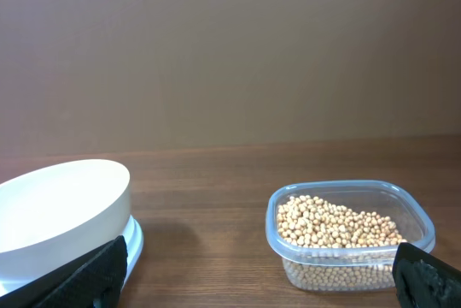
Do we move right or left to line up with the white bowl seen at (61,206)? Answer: Left
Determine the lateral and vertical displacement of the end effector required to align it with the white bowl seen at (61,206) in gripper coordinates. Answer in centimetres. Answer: Left by 26.6 centimetres and down by 14.4 centimetres
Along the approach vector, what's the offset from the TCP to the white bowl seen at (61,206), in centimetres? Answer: 22.8 centimetres
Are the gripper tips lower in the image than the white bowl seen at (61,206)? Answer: Yes
